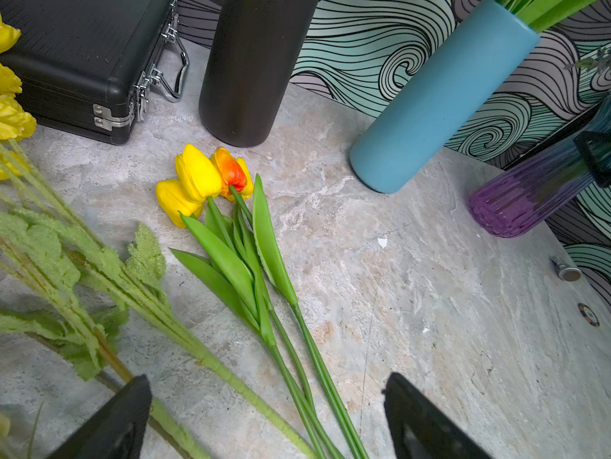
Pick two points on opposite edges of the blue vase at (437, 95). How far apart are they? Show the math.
True size ≈ 8.3 cm
Opposite edges: (414, 74), (465, 121)
Size in the image = sqrt((465 - 414)^2 + (121 - 74)^2) = 69 px
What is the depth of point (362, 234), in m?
0.35
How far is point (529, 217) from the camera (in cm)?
45.4
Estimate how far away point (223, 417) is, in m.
0.19
